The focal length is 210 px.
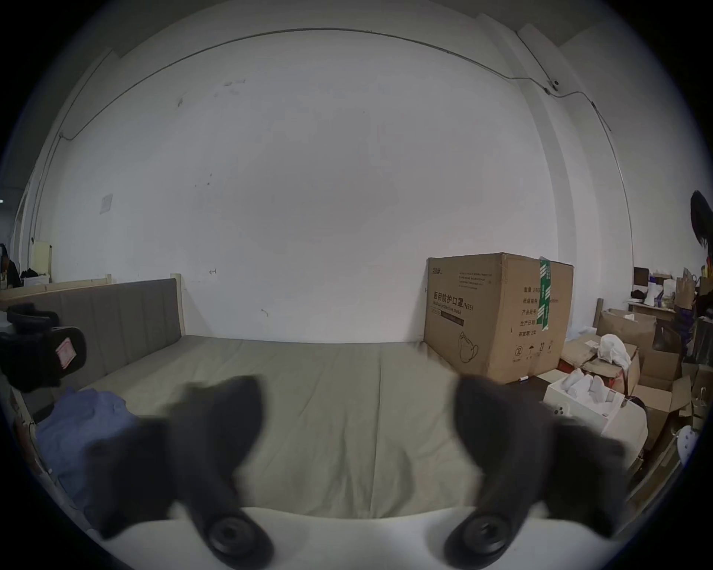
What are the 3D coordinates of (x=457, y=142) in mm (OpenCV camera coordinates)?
(695, -981, 1124)

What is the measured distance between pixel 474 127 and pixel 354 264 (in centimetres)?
138.5

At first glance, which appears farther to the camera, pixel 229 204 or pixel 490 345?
pixel 229 204

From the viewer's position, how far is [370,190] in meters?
1.110

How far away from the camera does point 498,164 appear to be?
3.775ft

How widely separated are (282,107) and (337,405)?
64.59 inches

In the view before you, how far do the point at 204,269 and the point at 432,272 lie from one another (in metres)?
1.330

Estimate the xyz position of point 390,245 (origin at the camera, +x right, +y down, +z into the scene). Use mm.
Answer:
(189, -224, 1149)

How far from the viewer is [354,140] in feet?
3.520

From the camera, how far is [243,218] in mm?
1042

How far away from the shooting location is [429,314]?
1.158m

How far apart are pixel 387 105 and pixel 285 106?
0.677 meters

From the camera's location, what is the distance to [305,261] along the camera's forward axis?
3.624 feet

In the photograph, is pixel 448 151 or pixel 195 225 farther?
pixel 448 151

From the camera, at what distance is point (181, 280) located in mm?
1016

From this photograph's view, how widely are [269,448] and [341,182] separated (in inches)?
47.40

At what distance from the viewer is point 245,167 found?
1013mm

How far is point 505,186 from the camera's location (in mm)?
1167

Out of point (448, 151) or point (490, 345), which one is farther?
point (448, 151)

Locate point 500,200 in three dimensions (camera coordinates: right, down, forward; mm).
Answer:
(1008, -593, 1173)

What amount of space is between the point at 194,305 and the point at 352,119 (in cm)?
151.6
